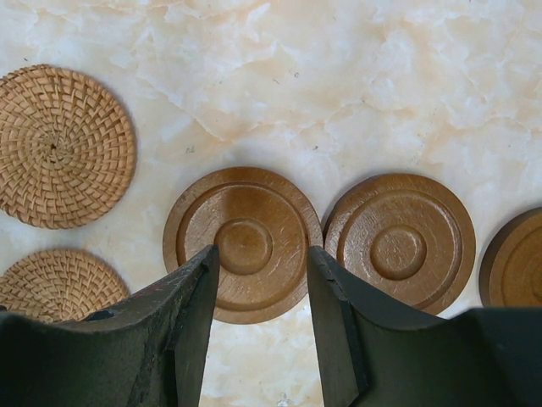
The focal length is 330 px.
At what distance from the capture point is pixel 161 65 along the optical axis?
0.731ft

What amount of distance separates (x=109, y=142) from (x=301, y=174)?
0.433ft

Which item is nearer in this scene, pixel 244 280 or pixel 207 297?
pixel 207 297

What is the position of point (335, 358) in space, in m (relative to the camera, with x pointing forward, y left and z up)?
(0.092, -0.018, -0.043)

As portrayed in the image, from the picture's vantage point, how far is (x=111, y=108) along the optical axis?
218mm

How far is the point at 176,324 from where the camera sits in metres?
0.09

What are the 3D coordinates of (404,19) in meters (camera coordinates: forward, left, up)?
(0.227, -0.092, 0.128)

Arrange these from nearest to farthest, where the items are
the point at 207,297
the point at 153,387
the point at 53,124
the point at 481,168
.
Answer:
the point at 153,387 → the point at 207,297 → the point at 53,124 → the point at 481,168

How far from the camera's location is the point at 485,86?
0.766ft

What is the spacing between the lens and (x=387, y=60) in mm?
229

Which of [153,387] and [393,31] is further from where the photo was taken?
[393,31]

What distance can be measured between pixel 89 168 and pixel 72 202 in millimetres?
26

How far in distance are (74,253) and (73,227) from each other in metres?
0.02

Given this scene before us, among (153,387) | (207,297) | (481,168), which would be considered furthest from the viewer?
(481,168)

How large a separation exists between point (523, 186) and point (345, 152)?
137 millimetres

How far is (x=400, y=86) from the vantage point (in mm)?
231

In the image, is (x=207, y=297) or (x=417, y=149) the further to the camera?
(x=417, y=149)

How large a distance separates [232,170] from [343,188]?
0.08m

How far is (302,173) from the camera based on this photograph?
234mm

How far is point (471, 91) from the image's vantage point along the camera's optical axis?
9.20 inches

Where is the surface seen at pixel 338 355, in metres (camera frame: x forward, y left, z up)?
(0.089, -0.018, -0.040)

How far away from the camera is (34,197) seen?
222mm

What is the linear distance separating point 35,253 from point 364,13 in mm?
281
